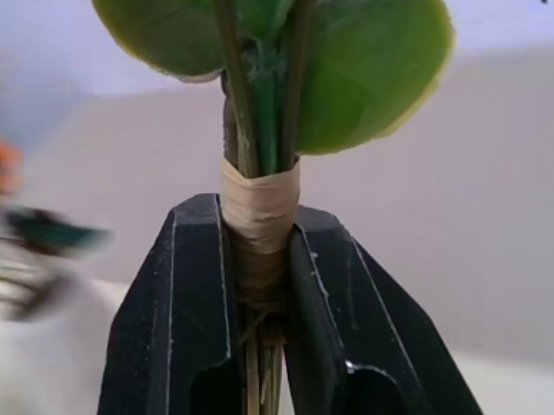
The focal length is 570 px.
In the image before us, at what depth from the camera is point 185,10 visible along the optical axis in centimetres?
7.1

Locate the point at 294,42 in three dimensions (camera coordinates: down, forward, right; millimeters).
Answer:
(-21, 72, 2)

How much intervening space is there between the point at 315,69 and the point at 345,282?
0.092 feet

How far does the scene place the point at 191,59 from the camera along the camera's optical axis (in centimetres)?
7.5

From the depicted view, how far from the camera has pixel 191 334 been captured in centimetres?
6.3

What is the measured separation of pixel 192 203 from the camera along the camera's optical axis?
9.0cm

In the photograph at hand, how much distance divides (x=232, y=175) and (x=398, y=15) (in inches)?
1.22

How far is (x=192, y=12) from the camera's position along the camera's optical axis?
0.071 metres

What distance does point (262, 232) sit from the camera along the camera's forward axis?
81mm

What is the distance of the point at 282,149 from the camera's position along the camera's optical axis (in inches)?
3.03

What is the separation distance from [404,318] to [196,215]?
33mm

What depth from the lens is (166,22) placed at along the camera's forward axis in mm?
73

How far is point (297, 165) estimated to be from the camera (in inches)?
3.15

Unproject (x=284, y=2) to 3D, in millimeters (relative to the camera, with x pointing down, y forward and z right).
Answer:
(-26, 70, 1)

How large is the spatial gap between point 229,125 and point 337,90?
0.015m

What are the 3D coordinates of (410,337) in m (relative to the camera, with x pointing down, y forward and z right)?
(0.015, 0.069, 0.015)
